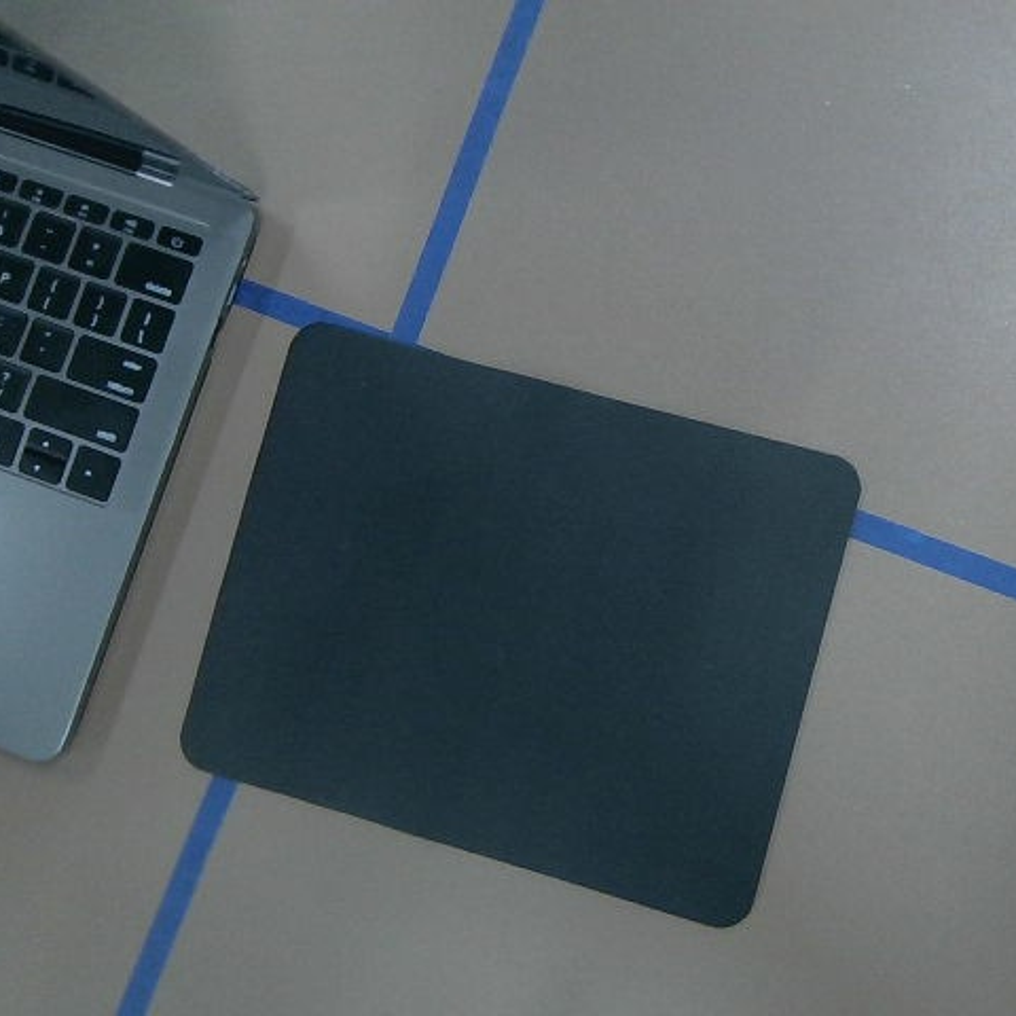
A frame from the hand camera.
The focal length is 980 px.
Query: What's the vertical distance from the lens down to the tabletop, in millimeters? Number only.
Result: 340
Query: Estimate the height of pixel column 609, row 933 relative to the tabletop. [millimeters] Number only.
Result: 0
